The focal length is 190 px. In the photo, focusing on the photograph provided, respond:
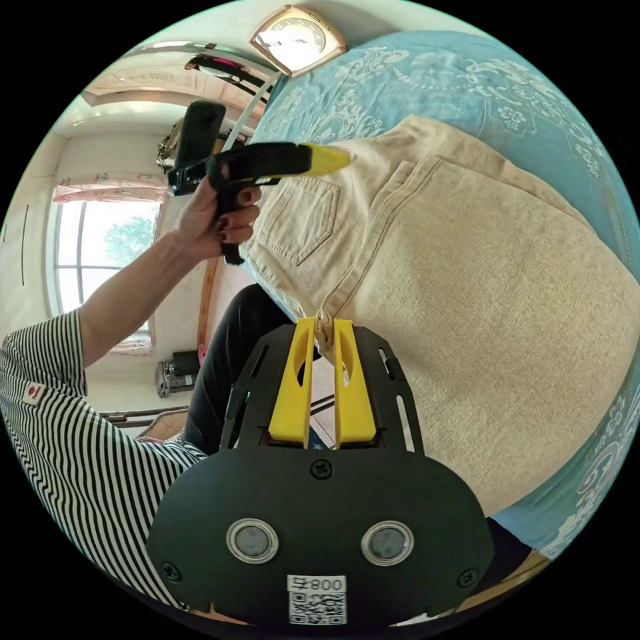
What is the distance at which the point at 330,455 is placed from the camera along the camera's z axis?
4.9 cm

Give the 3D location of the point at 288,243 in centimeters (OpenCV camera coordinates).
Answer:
(-5.7, -14.4, 29.8)

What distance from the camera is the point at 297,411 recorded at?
6.7 cm

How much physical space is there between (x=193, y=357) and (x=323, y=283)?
409.1 centimetres

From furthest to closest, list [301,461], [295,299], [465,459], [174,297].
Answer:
[174,297] > [295,299] > [465,459] > [301,461]

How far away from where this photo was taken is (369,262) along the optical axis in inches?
7.76

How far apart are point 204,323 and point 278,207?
3743mm

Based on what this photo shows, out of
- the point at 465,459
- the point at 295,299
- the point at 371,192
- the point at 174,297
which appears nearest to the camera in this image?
the point at 465,459

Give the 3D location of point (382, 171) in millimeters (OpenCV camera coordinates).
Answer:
(75, -196, 180)

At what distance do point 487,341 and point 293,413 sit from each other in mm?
155

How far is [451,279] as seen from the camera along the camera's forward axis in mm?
139

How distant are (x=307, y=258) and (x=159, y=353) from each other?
4344 millimetres

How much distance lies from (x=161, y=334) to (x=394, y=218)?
4.156 metres

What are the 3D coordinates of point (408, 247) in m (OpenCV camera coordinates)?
(0.085, -0.080, 0.165)

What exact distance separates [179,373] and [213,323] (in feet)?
4.506

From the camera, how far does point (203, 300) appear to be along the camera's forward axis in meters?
3.068

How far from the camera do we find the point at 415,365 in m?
0.158

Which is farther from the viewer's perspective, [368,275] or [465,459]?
[368,275]

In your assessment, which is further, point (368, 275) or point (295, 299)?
point (295, 299)

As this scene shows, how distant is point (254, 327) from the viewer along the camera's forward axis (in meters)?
0.331

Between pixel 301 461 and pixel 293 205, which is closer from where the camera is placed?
pixel 301 461

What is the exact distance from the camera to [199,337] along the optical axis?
11.097 feet

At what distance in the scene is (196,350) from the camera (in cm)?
346.7
